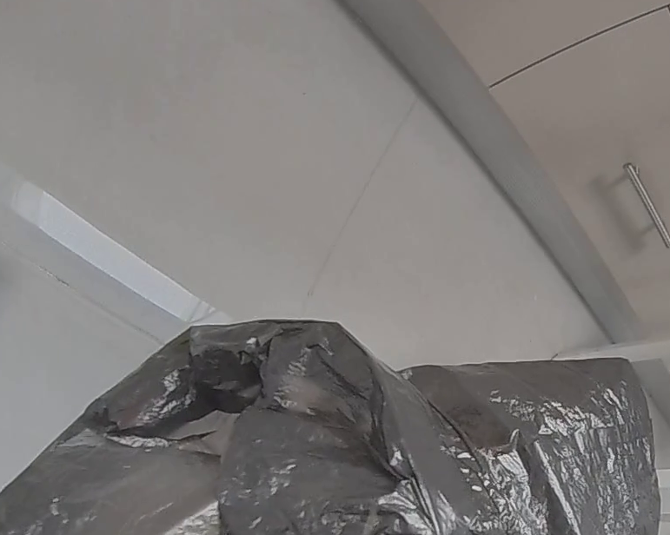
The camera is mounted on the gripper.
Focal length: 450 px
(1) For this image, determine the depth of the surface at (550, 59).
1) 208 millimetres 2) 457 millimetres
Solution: 2
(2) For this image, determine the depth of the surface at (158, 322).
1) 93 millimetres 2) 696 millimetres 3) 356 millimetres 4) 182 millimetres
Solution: 3
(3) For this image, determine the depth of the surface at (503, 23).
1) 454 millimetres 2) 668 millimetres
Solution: 1
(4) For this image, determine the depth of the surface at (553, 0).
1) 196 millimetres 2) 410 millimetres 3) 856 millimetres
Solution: 2
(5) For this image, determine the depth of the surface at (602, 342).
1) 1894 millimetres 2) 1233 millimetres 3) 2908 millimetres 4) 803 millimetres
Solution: 4
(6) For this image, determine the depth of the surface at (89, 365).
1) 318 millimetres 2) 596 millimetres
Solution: 1
